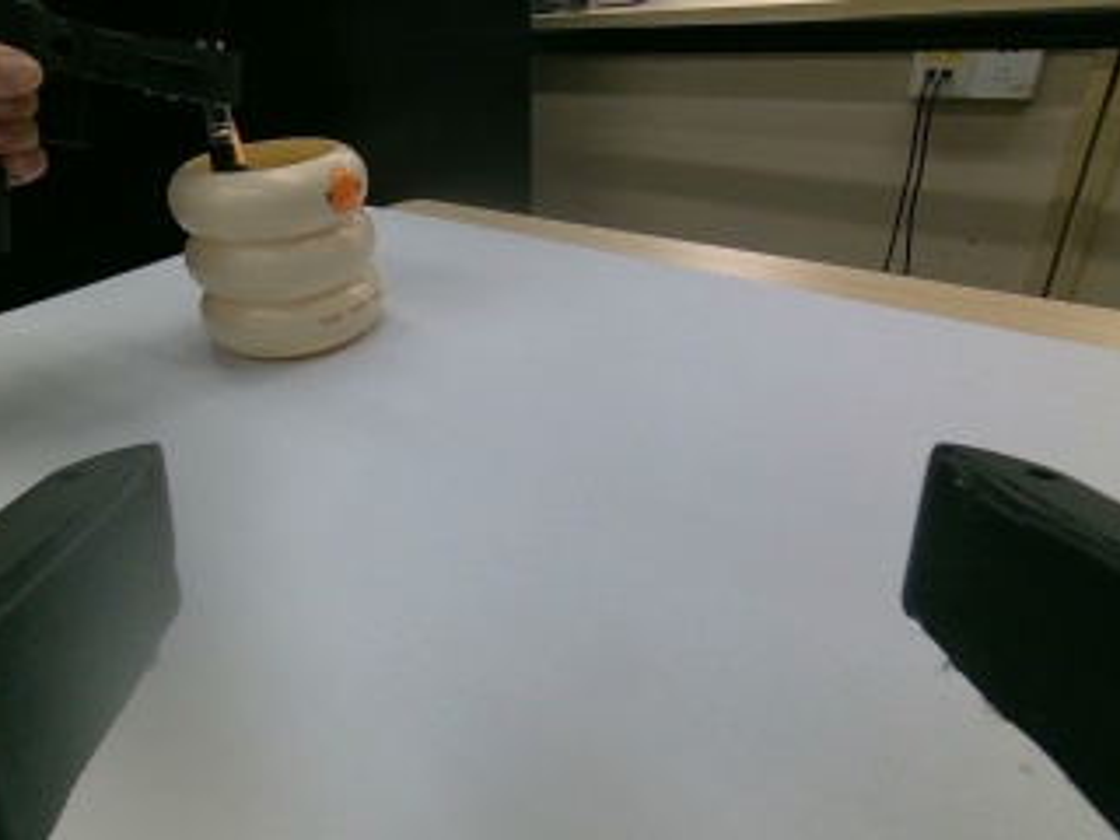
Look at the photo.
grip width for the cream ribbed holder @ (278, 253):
10 cm
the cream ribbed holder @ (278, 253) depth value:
37 cm
